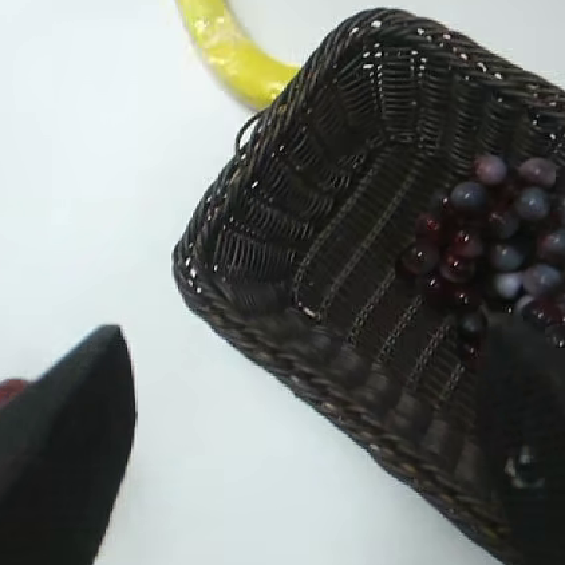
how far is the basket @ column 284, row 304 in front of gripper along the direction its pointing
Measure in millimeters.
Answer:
246
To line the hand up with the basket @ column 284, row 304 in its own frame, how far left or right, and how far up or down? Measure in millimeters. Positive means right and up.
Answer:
[-9, -128]
